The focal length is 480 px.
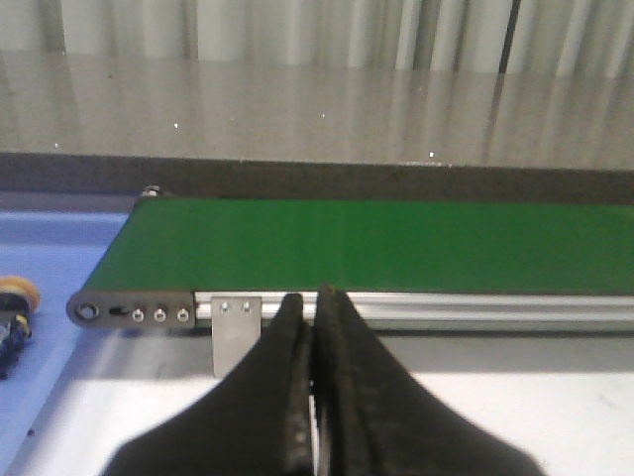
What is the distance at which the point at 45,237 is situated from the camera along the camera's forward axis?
0.503 metres

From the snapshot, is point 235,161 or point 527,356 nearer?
point 527,356

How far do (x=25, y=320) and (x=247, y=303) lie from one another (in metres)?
0.174

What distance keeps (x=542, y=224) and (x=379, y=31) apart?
786 millimetres

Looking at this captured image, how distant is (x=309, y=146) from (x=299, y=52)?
61.1 centimetres

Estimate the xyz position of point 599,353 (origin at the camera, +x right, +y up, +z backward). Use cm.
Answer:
(22.8, -11.1, -39.6)

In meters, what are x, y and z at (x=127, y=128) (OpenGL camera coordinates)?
(-0.224, 0.103, -0.573)

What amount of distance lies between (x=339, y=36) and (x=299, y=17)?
10.4cm

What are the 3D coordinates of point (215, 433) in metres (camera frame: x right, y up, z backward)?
(-0.013, -0.028, -0.062)

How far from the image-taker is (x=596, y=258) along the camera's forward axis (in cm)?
39.1

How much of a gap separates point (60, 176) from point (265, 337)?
47.1cm

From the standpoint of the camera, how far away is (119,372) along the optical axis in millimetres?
354

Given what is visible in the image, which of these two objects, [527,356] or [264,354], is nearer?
[264,354]

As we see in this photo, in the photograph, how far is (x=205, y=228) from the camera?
409mm

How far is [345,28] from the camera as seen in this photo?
1.083 meters

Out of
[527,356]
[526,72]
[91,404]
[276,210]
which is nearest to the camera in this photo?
[91,404]

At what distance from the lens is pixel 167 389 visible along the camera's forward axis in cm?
34.3

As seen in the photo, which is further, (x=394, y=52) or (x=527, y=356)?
(x=394, y=52)

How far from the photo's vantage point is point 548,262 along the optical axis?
38.2 centimetres

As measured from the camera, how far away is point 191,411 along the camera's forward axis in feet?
0.225

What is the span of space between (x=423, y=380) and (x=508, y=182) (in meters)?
0.256

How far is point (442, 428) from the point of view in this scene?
0.066m

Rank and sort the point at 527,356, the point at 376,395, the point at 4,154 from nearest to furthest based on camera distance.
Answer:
the point at 376,395 < the point at 527,356 < the point at 4,154
